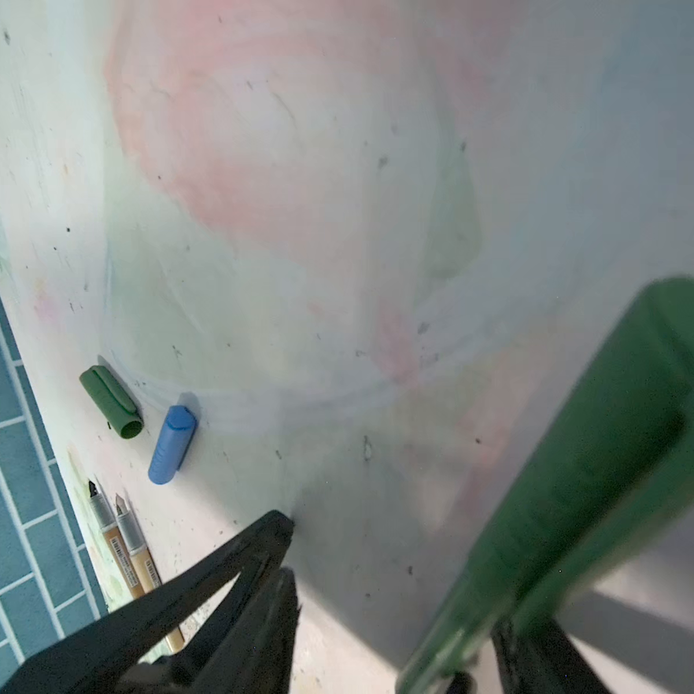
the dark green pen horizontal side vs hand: right
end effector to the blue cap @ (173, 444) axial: 87 mm
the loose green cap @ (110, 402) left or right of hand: left
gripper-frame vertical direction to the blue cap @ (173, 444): down
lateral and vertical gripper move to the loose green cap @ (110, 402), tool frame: left 161 mm, then down 34 mm
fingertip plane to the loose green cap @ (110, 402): 134 mm
